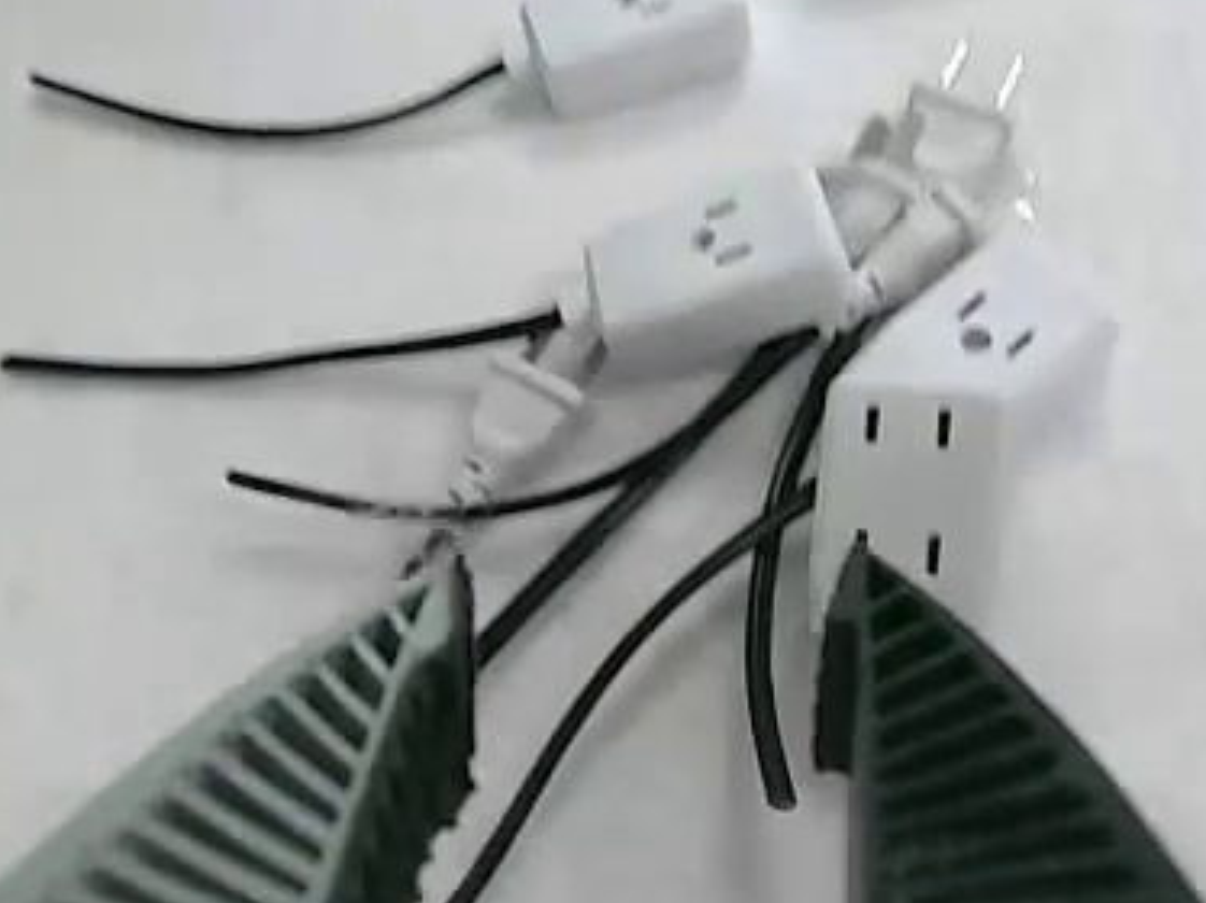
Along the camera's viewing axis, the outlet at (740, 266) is 11.0 in out.
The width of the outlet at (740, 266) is 1.3 in.
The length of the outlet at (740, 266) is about 1.9 in.
